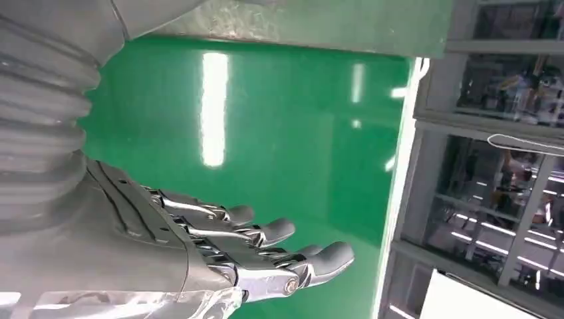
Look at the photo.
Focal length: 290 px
the spot at pixel (108, 136) distance from viewpoint (millimetres): 204
the spot at pixel (112, 123) camera depth (millimetres): 203
foreground pick, the spot at pixel (292, 31) vs the spot at pixel (525, 48): spot at pixel (292, 31)
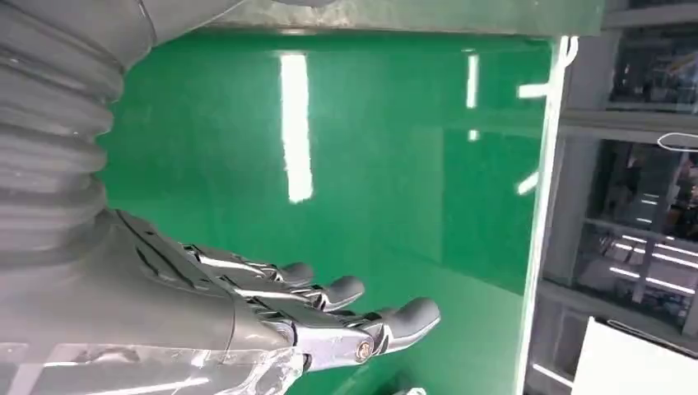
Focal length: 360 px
the spot at pixel (260, 132) distance from viewpoint (millimetres): 228
the spot at pixel (421, 25) camera depth (millimetres): 266
foreground pick, the spot at pixel (337, 200) vs the spot at pixel (267, 170): spot at pixel (267, 170)
